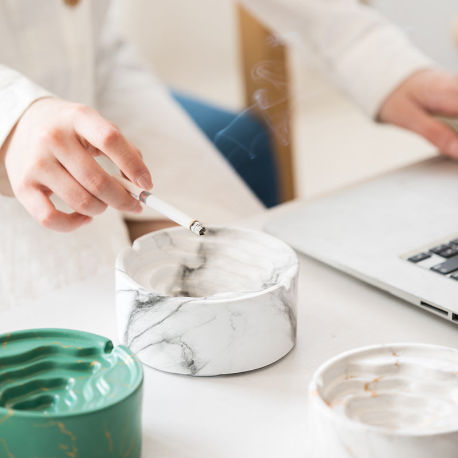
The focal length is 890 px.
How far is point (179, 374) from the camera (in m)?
0.579
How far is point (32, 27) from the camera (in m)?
0.846
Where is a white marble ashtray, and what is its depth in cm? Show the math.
Pixel: (207, 300)
Edge pixels: (116, 299), (295, 300)
Apparent size = sqrt((295 - 116)^2 + (300 - 299)^2) = 179 px
True size: about 11.5 cm
Distance from the camera = focal length * true size / apparent size = 890 * 11.5 / 179 = 57.2 cm
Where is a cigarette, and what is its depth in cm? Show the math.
Pixel: (161, 206)
Edge pixels: (113, 177), (204, 233)
Apparent size = sqrt((204 - 113)^2 + (233 - 177)^2) = 107 px
True size: about 7.4 cm
Distance from the camera = focal length * true size / apparent size = 890 * 7.4 / 107 = 61.6 cm
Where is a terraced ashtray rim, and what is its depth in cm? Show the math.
Pixel: (201, 239)
Edge pixels: (117, 258), (297, 265)
Apparent size = sqrt((297 - 117)^2 + (265 - 258)^2) = 180 px
True size: about 12.3 cm
Distance from the camera = focal length * true size / apparent size = 890 * 12.3 / 180 = 60.8 cm
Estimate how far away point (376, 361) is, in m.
0.516
